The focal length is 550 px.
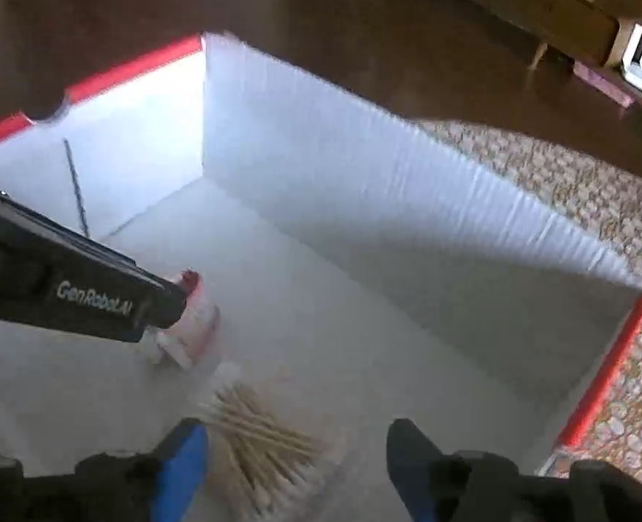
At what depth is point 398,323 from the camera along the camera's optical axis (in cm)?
29.6

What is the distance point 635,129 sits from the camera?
1.52 metres

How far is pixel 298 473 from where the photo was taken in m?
0.21

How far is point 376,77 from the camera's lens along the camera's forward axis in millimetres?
1549

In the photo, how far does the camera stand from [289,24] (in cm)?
175.2

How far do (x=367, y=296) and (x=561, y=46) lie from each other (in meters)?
1.61

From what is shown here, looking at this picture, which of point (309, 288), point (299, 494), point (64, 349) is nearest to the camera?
point (299, 494)

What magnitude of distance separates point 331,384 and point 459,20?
6.520 ft

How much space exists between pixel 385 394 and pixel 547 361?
0.08m

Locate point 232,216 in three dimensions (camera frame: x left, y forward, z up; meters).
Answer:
(0.055, 0.341, 0.028)

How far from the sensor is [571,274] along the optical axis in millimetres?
213

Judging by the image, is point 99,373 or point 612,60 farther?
point 612,60

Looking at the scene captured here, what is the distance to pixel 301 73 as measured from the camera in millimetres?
266

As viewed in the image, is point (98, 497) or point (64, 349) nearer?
point (98, 497)

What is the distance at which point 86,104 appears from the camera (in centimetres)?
25.4

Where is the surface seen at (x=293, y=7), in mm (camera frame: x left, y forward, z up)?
(92, 1861, 929)

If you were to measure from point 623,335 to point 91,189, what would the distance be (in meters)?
0.27

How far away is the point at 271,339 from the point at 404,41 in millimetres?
1682

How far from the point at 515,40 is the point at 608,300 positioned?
77.06 inches

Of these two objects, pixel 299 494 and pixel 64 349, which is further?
pixel 64 349

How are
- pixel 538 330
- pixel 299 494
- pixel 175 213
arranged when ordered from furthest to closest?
pixel 175 213
pixel 538 330
pixel 299 494

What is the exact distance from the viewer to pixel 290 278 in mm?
311

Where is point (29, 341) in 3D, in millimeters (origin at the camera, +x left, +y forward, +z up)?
(155, 260, -40)
